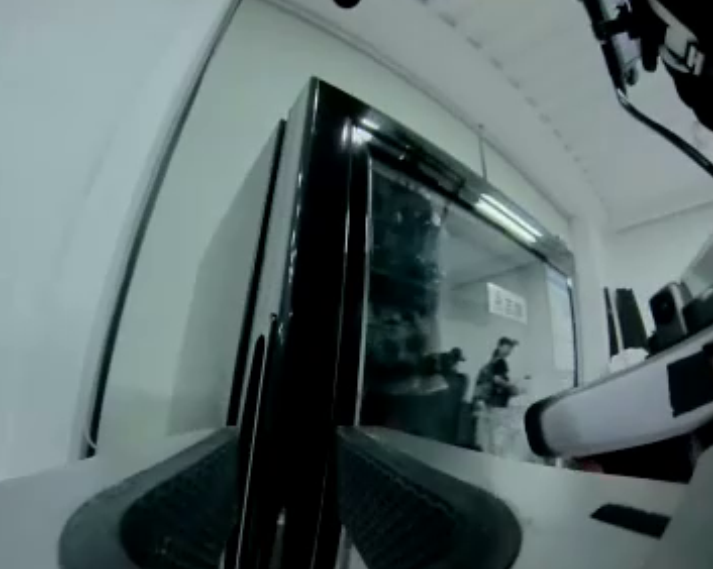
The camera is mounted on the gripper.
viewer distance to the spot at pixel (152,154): 59 centimeters
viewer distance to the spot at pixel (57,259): 41 centimeters
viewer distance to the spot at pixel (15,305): 35 centimeters
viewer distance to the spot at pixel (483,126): 196 centimeters
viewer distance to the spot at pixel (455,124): 182 centimeters
